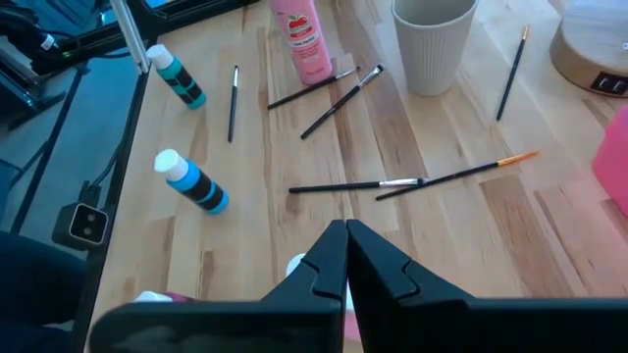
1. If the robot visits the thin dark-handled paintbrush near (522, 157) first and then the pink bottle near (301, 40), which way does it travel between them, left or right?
left
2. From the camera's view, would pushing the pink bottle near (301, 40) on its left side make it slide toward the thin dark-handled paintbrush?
yes
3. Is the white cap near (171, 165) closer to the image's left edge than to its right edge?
yes
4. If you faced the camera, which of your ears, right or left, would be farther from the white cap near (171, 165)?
left
